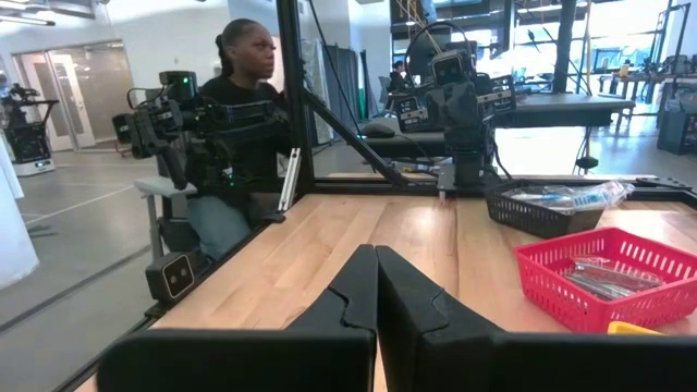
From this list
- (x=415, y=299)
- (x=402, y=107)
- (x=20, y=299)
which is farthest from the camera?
(x=20, y=299)

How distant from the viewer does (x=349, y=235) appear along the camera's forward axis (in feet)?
1.928

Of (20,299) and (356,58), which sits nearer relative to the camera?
(20,299)

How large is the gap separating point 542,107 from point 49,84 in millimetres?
5565

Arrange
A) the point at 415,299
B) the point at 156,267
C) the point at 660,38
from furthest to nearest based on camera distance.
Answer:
1. the point at 660,38
2. the point at 156,267
3. the point at 415,299

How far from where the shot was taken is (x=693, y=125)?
148.05 inches

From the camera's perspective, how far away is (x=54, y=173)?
14.116 feet

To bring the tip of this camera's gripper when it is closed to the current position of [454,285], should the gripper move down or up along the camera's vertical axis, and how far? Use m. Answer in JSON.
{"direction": "down", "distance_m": 0.088}

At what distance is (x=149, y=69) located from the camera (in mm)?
4557

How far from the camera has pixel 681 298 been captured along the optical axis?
1.073ft

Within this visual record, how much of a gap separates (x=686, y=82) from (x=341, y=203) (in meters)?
5.100

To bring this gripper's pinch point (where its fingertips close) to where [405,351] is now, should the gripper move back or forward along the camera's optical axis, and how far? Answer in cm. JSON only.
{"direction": "back", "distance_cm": 4.0}

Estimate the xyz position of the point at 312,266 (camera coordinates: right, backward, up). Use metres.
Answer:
(-0.047, -0.496, -0.095)

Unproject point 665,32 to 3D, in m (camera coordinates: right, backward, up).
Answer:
(3.556, -3.903, 1.840)

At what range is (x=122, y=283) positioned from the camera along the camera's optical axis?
6.697 ft

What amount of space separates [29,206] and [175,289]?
3.954 meters

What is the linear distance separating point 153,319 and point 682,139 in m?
5.218

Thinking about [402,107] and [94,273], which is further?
[94,273]

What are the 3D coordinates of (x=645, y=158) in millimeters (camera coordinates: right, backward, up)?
(3170, -3707, 418)

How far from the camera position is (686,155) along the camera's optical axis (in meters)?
3.711

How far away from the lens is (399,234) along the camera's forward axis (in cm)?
57.5

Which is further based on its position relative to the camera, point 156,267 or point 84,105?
point 84,105

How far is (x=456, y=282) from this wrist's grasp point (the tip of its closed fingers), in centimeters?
35.8

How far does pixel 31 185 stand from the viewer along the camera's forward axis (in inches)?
151.44

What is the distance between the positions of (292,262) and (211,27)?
4947mm

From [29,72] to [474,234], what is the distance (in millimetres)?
5773

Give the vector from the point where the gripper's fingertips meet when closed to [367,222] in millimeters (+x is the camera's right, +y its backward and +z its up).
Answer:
(28, -524, -26)
